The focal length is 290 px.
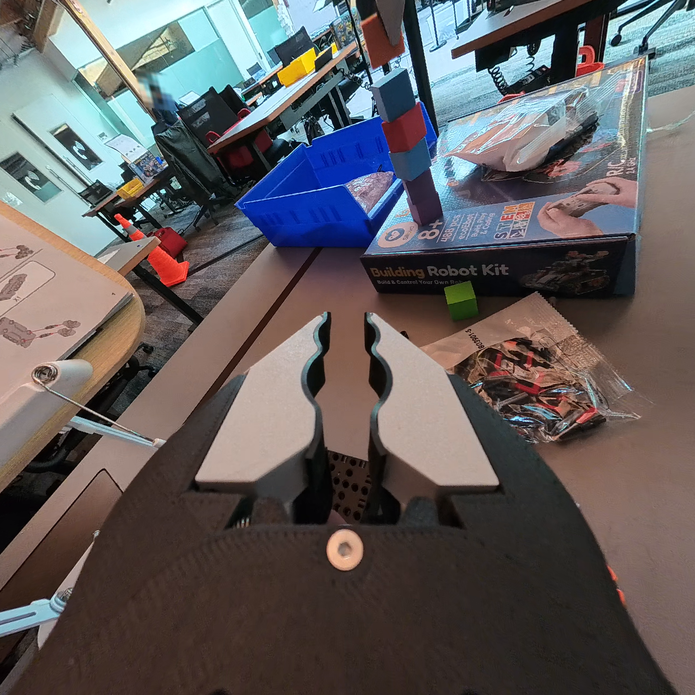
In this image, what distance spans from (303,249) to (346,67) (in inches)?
102.42

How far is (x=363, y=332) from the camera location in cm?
33.6

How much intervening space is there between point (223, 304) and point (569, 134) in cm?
52.5

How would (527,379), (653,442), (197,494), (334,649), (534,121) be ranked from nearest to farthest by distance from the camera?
(334,649), (197,494), (653,442), (527,379), (534,121)

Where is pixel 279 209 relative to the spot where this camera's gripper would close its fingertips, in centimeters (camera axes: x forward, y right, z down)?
(32.0, -11.0, -20.7)

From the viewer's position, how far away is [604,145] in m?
0.26

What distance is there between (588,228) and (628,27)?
333.3cm

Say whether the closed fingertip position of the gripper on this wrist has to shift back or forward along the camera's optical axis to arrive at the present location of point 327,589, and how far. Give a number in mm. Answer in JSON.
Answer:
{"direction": "back", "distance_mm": 107}

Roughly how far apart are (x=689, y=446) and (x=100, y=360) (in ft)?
1.19

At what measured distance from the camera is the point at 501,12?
1.22m

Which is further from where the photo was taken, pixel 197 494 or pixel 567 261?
pixel 567 261

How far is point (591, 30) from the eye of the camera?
1.66 m

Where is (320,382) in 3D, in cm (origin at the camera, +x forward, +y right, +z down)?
(11.0, -1.0, 1.3)

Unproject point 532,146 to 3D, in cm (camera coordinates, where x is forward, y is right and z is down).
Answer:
(25.7, 16.3, -17.8)

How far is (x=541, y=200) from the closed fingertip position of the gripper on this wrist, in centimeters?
22.6

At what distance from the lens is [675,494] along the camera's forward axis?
0.512ft

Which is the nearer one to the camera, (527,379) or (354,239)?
(527,379)

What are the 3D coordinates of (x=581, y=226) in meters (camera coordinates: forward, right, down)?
(0.217, 0.175, -0.090)

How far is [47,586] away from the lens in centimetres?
30.7

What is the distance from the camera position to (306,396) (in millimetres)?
86

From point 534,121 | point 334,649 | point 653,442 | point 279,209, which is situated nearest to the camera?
point 334,649

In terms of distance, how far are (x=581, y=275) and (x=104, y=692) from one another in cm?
30.2

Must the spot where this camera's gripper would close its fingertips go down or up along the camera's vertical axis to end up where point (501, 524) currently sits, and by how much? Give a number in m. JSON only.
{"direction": "down", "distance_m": 0.050}

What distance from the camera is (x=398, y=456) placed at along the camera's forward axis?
69 millimetres

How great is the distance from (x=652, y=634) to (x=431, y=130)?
561 millimetres

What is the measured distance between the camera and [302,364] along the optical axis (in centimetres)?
9.9

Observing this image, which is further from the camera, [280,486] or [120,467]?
[120,467]
